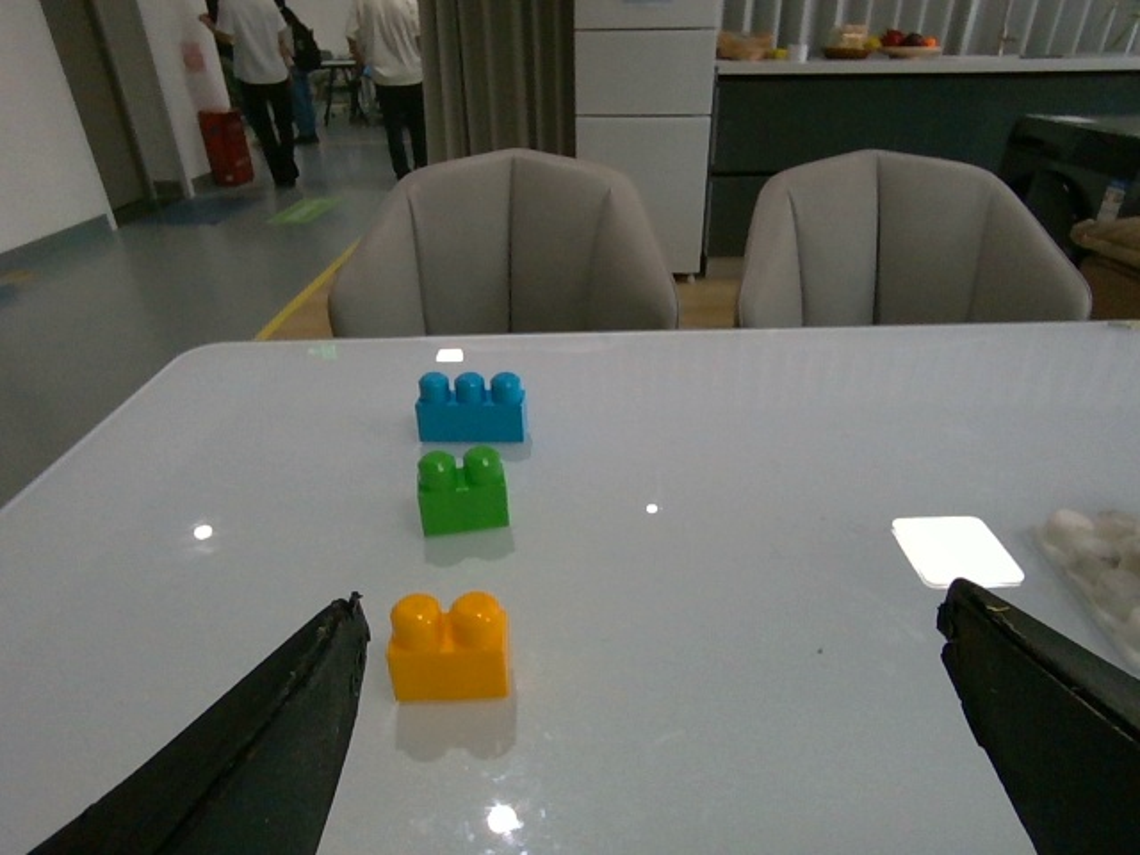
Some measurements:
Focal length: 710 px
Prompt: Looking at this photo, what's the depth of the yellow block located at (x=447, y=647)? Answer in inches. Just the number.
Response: 14.8

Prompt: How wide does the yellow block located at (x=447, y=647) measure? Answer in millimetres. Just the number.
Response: 64

